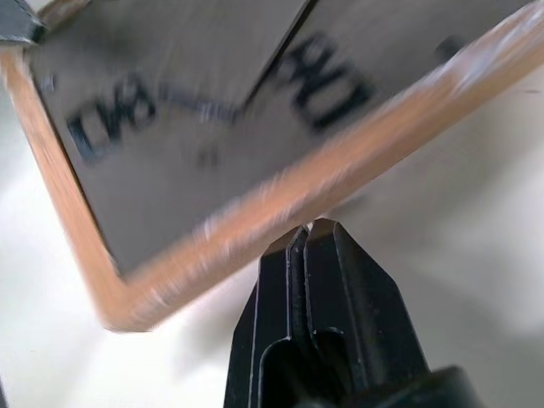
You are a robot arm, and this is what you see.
The spot at pixel (x=481, y=215) is at a depth of 11.2 cm.
The z-distance from the camera to the spot at pixel (x=172, y=191) is 11.6 cm.
The estimated distance from the spot at pixel (x=481, y=215) to the spot at pixel (x=172, y=191) is 8.9 cm.
The picture puts the spot at pixel (x=313, y=83) at a depth of 11.2 cm.
